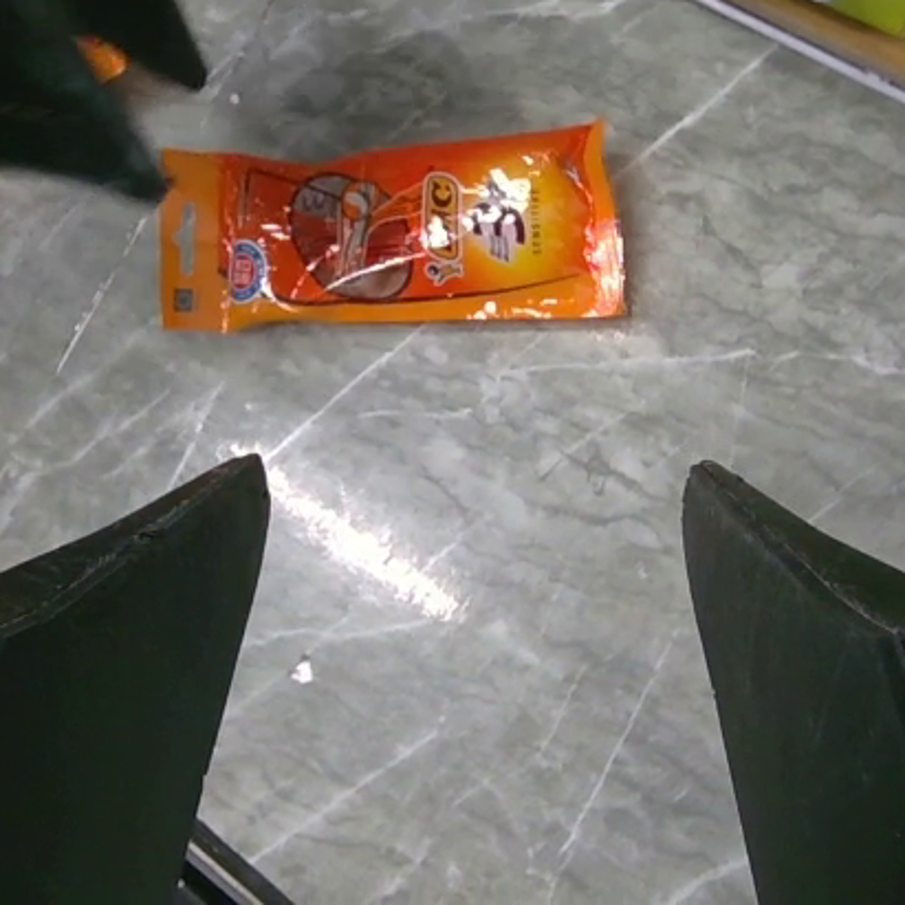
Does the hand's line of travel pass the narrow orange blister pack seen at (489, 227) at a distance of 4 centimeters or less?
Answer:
no
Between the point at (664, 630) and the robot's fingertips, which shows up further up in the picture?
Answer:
the robot's fingertips
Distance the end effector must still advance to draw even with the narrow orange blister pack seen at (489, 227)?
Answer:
roughly 16.3 centimeters
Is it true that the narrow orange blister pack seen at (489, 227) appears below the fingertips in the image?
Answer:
no
